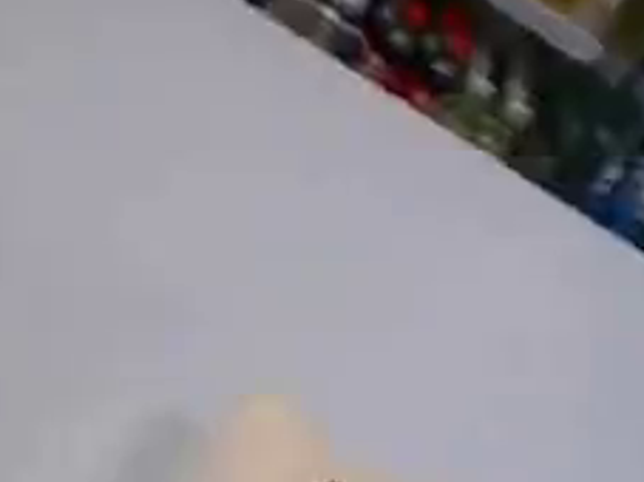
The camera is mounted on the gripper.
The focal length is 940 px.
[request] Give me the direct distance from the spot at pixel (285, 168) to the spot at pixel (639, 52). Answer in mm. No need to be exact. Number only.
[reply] 923
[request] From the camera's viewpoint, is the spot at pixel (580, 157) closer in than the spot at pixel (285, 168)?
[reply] no
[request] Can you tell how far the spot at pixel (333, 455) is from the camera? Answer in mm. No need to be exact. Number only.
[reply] 339
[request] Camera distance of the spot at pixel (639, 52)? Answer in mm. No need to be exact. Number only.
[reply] 1241
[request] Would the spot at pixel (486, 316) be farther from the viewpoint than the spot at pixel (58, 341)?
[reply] yes
